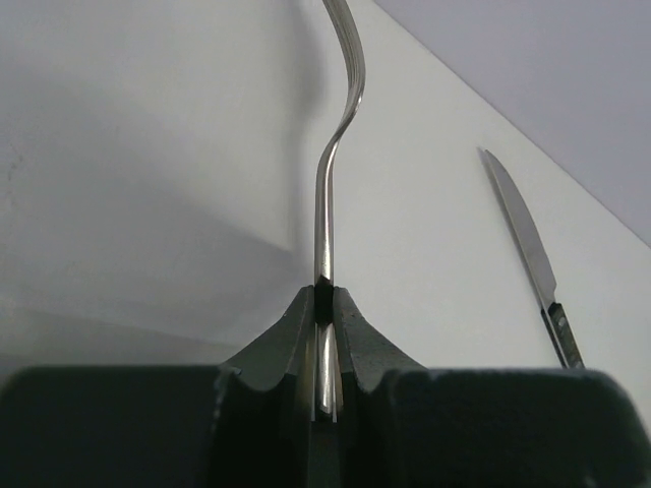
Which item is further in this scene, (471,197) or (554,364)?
(554,364)

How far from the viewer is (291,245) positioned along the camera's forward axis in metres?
0.16

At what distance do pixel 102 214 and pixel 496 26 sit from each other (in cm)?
16.1

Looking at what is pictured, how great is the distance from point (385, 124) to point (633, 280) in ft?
0.92

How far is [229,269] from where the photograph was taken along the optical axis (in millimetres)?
144

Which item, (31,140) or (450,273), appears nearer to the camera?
(31,140)

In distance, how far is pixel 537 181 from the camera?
238mm

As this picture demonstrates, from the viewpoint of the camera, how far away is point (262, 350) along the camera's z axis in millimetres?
87

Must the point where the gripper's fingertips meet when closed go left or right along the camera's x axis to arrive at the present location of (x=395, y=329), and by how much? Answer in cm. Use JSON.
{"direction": "right", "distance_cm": 3.4}

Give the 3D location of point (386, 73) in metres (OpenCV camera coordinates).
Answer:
(0.025, -0.076, 0.171)

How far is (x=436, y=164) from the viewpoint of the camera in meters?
0.19

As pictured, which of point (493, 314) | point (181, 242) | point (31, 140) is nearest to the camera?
point (31, 140)

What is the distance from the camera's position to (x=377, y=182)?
0.573 ft

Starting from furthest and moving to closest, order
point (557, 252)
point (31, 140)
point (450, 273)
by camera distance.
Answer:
point (557, 252)
point (450, 273)
point (31, 140)

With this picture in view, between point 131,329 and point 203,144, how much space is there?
0.214 ft

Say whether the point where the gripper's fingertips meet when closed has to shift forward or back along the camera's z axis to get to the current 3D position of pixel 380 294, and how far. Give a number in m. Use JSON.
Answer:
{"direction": "forward", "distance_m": 0.033}

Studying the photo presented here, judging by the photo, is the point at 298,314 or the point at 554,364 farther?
the point at 554,364

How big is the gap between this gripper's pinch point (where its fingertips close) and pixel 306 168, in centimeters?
5.0

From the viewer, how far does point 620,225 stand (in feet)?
0.99

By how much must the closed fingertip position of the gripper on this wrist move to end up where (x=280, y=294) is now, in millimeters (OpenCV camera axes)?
(-16, 0, 6)

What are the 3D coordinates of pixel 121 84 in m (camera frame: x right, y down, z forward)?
(-0.062, -0.050, 0.120)

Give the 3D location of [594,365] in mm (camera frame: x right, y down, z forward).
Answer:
(205, 88, 302)

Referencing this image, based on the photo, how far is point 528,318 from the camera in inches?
9.78

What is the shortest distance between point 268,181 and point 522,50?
12.0 cm

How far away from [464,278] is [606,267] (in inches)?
6.30

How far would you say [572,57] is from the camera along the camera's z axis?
0.16m
